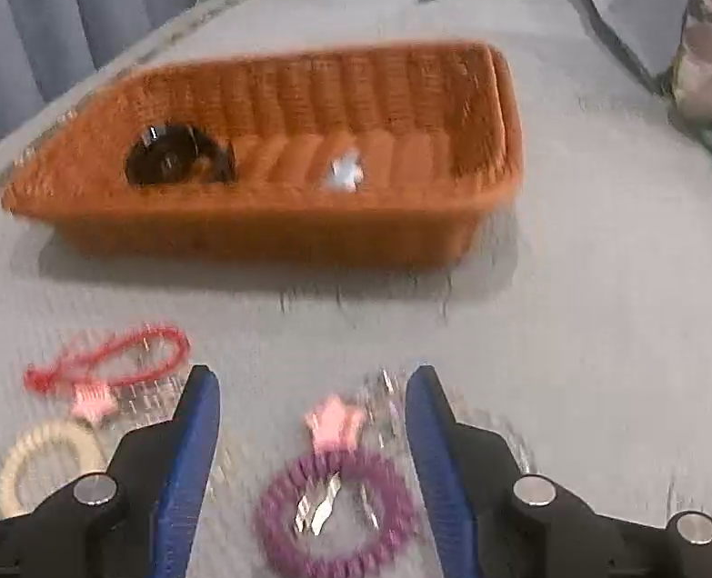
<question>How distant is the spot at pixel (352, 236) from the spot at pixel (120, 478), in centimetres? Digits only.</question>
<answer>18.9</answer>
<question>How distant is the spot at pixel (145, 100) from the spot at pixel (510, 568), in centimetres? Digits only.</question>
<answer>42.4</answer>
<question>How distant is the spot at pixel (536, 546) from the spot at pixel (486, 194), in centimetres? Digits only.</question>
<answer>17.1</answer>
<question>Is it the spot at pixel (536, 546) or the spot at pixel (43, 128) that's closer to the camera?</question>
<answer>spot at pixel (536, 546)</answer>
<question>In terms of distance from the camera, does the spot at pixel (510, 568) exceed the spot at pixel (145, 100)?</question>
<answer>No.</answer>
